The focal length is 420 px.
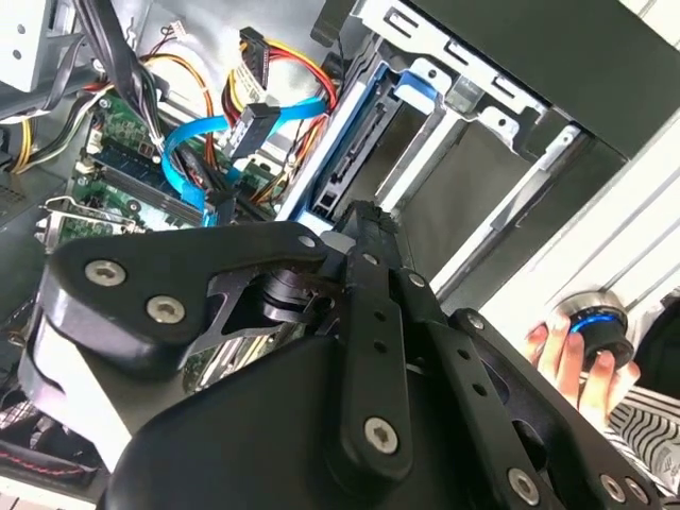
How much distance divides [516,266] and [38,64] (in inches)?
8.48

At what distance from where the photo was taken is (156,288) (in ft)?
0.24

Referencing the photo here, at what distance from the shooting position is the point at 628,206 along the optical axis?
360mm

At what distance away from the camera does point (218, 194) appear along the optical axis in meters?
0.17

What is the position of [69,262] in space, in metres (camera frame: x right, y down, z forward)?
(-0.044, 0.002, 0.069)

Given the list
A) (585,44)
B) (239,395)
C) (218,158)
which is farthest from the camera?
(218,158)

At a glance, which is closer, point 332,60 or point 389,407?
point 389,407

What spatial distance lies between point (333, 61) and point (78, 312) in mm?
251

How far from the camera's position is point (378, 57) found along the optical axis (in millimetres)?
178

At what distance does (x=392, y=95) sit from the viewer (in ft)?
0.56

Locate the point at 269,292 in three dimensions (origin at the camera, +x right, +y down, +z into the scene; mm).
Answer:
(-17, 10, 107)

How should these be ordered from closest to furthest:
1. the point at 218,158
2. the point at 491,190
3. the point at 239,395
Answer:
the point at 239,395
the point at 491,190
the point at 218,158

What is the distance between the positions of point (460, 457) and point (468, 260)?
13.0cm

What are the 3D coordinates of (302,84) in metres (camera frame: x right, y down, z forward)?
(-0.026, -0.125, 0.311)

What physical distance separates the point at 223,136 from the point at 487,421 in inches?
9.75

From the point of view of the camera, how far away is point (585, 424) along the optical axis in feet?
0.30

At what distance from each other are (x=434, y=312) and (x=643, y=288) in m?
0.40

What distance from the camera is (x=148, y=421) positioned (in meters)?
0.06

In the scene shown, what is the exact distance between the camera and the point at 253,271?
96 millimetres

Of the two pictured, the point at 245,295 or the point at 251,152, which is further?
the point at 251,152

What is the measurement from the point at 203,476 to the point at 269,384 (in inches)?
0.76

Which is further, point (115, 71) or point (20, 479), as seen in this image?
point (20, 479)

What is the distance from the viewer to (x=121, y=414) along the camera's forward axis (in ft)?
0.20
